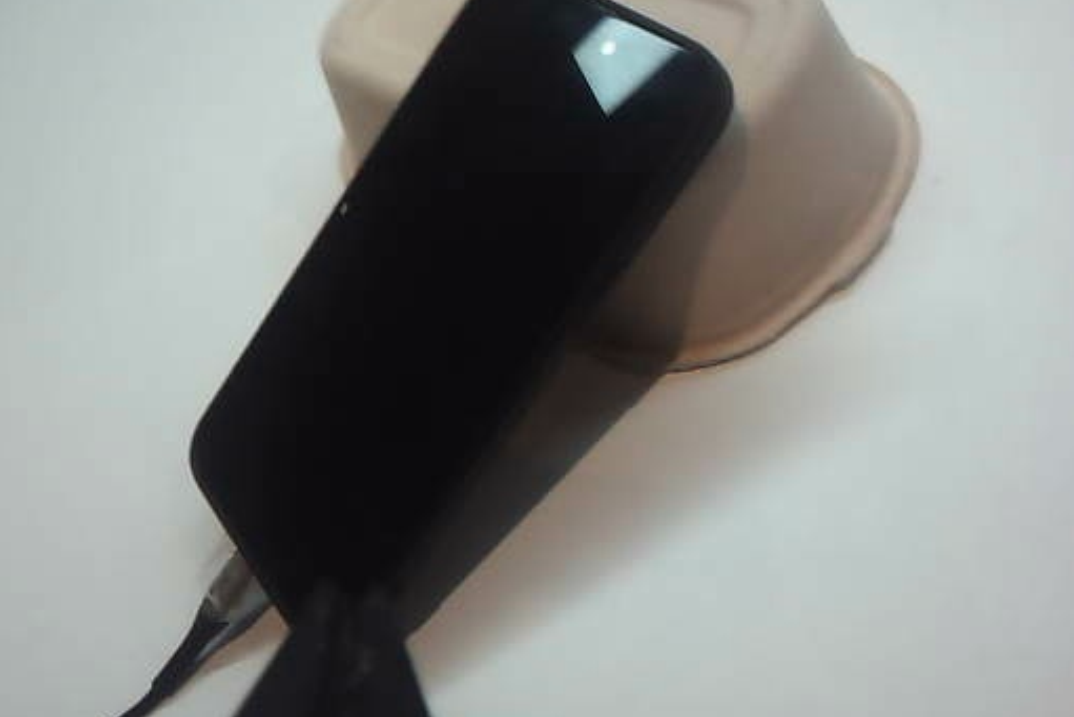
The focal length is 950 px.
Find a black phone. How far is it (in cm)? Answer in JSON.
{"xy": [560, 118], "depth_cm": 21.9}
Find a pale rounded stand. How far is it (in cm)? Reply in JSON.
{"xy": [789, 209], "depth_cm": 22.6}
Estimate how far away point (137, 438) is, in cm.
31.0
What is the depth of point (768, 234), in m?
0.227
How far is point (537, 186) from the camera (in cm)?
21.7
